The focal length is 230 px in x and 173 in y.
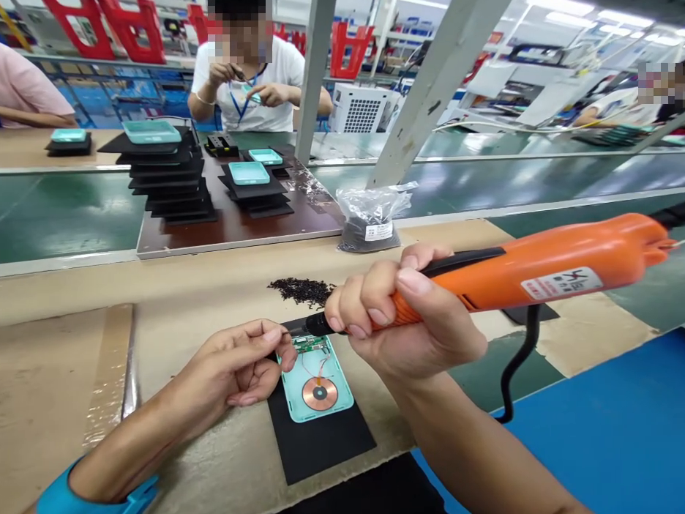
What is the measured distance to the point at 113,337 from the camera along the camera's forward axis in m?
0.252

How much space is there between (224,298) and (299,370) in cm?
17.2

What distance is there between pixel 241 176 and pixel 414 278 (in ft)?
1.496

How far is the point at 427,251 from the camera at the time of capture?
153 mm

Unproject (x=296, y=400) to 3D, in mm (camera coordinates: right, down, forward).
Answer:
(-52, 213, 251)

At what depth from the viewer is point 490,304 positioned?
0.141 meters

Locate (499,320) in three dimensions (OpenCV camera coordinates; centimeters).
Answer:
(25.6, 14.0, 42.5)

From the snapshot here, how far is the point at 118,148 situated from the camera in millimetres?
277

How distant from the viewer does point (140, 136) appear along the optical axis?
0.984ft

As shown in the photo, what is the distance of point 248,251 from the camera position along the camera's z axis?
0.421 m

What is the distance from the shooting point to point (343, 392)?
0.268 m

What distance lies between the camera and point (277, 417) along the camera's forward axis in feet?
0.785

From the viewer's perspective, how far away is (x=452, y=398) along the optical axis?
18.7cm

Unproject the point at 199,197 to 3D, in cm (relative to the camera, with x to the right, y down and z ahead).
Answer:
(-26.0, -14.3, 38.5)
